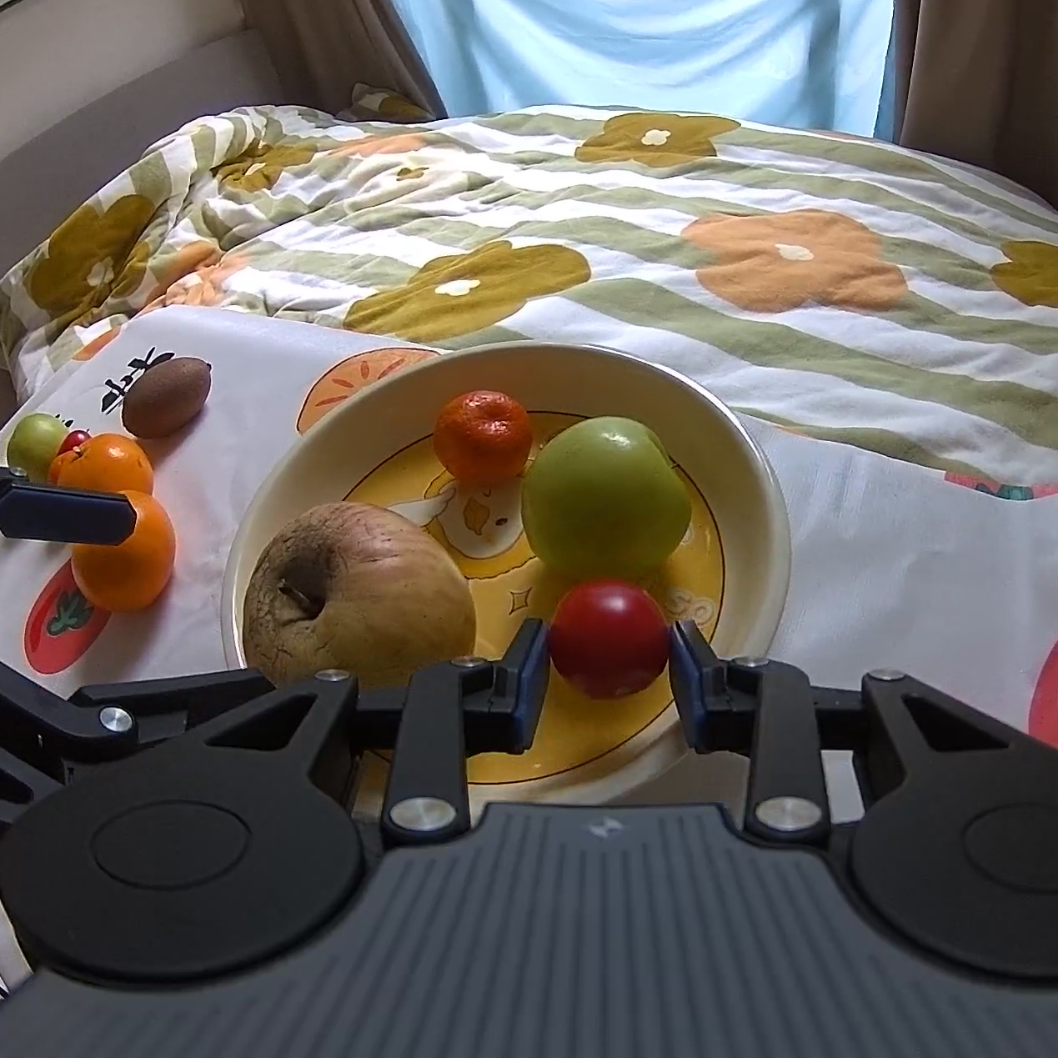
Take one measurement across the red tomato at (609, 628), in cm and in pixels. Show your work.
Real size ≈ 2.8 cm
Endpoints: (609, 579), (609, 699)
Size in pixels = 699 - 579 = 120 px
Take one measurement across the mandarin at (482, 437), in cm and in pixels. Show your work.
Real size ≈ 3.9 cm
Endpoints: (472, 488), (493, 391)
Size in pixels = √((493 - 472)² + (488 - 391)²) = 99 px
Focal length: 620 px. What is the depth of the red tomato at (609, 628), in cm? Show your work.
Depth = focal length · real size / size in pixels = 620 · 2.8 / 120 = 14.5 cm
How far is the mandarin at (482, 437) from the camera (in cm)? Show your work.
Depth = focal length · real size / size in pixels = 620 · 3.9 / 99 = 24.4 cm
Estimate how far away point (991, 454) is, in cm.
46.0
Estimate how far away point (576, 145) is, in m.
1.03
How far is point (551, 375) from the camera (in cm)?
26.4
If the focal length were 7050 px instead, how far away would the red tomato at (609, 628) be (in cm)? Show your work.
Depth = focal length · real size / size in pixels = 7050 · 2.8 / 120 = 164.5 cm
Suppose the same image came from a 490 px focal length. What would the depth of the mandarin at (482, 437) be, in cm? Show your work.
Depth = focal length · real size / size in pixels = 490 · 3.9 / 99 = 19.3 cm
